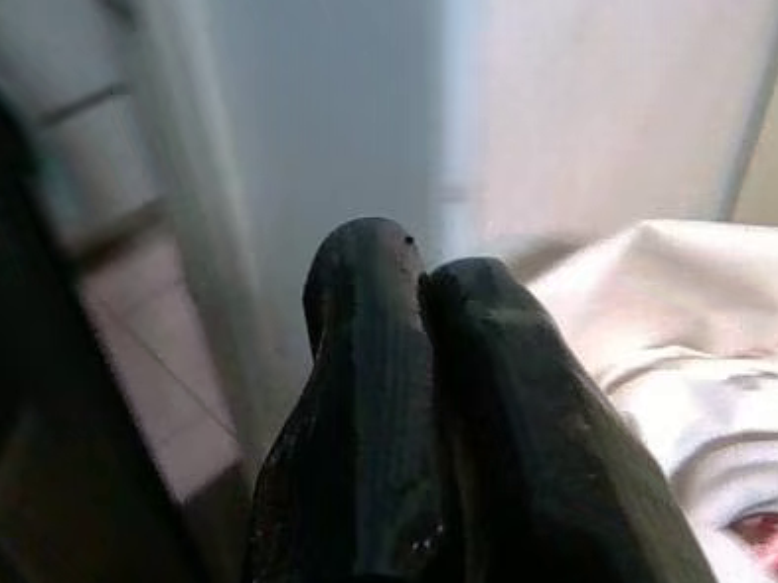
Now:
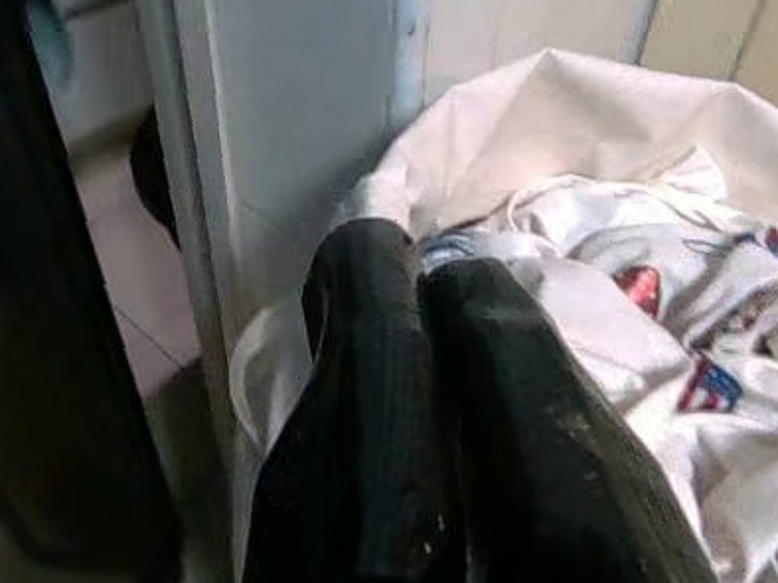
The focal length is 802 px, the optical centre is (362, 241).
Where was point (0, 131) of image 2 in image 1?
[2, 288]
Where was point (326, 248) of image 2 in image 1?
on the gripper
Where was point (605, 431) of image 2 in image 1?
on the gripper
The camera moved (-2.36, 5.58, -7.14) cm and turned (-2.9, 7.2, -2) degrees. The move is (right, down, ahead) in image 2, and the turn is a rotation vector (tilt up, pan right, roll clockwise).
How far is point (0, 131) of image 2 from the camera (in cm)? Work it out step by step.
Match in image 1: (2, 288)
Lens distortion: small
With the camera's turn undone = (2, 288) rotated by (2.9, -7.2, 2) degrees = (-127, 234)
Shift in x = -127 - 0 = -127 px
Pixels from centre = -127 - 362 = -489 px
Depth = (focal length * move right - pixels from centre * move ahead) / shift = (802 * (-2.36) - (-489) * (-7.14)) / (-127) = (-1892.72 - 3491.46) / (-127) = -5384.18 / (-127) = 42.4 cm
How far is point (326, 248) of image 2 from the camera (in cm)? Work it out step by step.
Match in image 1: it moves with the camera, so can't triangulate
Estimated depth ≈ 9.9 cm
